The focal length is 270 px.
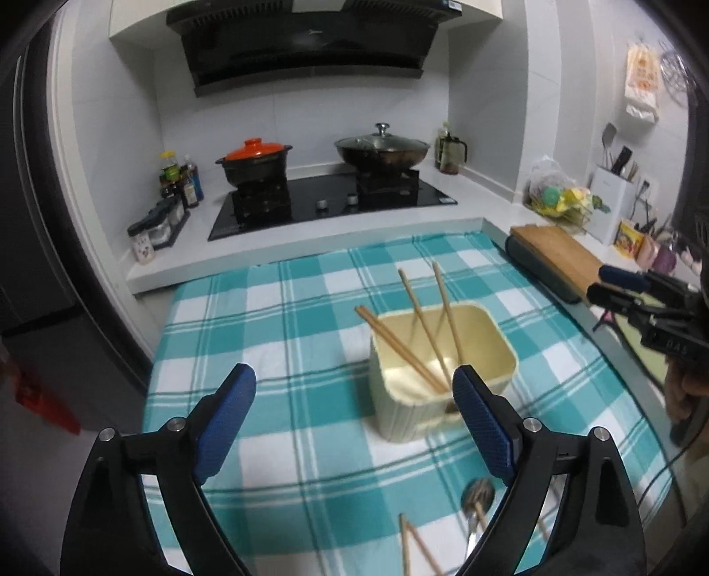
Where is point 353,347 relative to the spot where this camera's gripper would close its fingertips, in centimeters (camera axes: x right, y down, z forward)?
(0.2, 5.5, 31.8)

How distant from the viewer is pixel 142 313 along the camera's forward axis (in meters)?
0.593

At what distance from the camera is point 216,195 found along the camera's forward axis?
96.0 cm

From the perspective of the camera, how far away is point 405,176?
0.849 meters

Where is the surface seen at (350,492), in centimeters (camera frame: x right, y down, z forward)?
(-0.2, 24.1, 26.9)

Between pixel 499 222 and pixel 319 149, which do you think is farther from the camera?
pixel 319 149

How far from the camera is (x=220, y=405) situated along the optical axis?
84 mm

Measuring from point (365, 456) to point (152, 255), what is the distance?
0.699 metres

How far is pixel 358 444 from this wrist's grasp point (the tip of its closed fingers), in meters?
0.250

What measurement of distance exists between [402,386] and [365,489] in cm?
16.3

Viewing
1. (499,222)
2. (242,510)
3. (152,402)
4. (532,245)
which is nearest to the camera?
(242,510)

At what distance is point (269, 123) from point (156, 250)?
2.109 ft

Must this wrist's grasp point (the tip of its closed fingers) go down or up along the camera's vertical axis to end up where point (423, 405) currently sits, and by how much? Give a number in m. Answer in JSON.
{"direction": "down", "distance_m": 0.073}

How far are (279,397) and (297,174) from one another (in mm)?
921

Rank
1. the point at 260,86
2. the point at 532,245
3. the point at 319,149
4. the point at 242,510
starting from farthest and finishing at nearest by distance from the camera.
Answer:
the point at 319,149, the point at 260,86, the point at 532,245, the point at 242,510

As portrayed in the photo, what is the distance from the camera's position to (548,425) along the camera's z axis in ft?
0.993

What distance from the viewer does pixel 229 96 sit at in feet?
2.507

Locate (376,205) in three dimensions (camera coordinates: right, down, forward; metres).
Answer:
(0.070, -0.252, 0.758)

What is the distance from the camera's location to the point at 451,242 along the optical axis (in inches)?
27.45

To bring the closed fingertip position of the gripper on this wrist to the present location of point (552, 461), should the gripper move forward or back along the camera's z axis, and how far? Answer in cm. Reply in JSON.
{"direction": "back", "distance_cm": 8.0}

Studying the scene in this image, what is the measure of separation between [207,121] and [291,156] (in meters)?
0.390

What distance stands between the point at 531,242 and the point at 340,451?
0.613m

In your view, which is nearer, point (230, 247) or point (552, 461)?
point (552, 461)

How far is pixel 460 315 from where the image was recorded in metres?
0.352

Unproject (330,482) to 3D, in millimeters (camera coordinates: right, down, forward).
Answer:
(-27, 234, 280)

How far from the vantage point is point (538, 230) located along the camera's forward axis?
0.611 m

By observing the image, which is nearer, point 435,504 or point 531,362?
point 435,504
